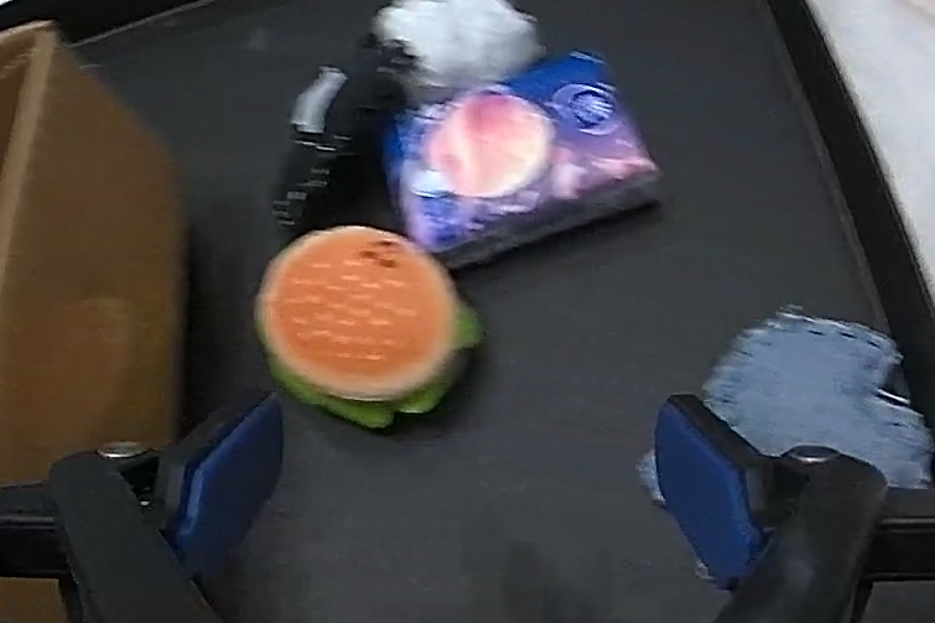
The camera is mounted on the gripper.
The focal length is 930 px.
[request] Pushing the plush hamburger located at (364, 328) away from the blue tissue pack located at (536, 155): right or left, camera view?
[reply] left
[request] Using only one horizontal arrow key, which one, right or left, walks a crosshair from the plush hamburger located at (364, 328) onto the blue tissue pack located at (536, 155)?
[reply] right
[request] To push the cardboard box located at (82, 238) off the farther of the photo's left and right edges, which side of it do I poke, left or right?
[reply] left
